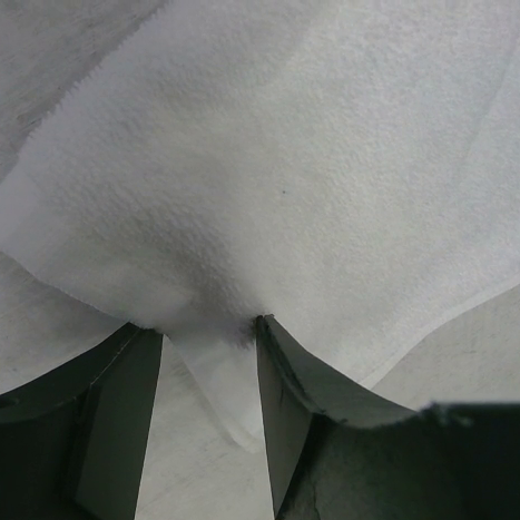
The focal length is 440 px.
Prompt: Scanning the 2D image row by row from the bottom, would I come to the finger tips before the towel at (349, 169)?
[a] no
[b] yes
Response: [b] yes

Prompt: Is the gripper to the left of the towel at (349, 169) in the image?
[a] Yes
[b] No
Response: [a] Yes

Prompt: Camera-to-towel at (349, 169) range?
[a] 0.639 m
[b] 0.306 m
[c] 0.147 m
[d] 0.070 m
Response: [c] 0.147 m

